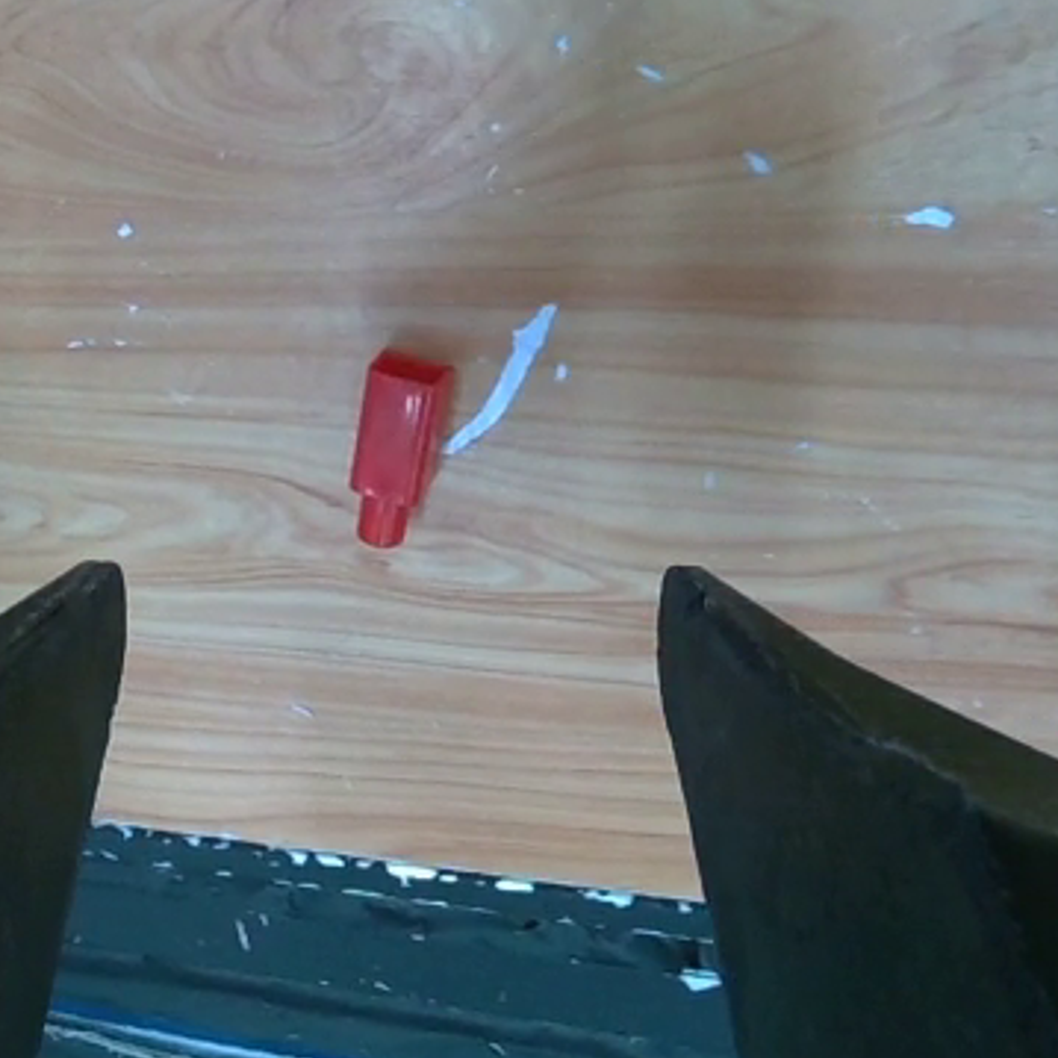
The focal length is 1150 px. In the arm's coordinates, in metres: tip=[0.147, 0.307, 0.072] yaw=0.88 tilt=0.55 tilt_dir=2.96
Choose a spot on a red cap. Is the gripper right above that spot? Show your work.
Red cap: pixel (411, 390)
Where the gripper would land: (459, 426)
Gap right in the image ≈ -0.006 m
Gap up in the image ≈ 0.009 m
Image right, in the arm's axes = (cos(yaw), sin(yaw)) = (cos(0.88), sin(0.88)) = (0.637, 0.771)
Image up, in the arm's axes = (-sin(yaw), cos(yaw)) = (-0.771, 0.637)
Move = gap right × image right + gap up × image up = -0.006 × (0.637, 0.771) + 0.009 × (-0.771, 0.637) = (-0.011, 0.001) m
Target = tip + move = (0.147, 0.307) + (-0.011, 0.001) = (0.136, 0.308) m
Distance to move = √((-0.011)² + 0.001²) = 0.011 m
Lined up (within 0.02 m)? 0.011 < 0.02, so yes
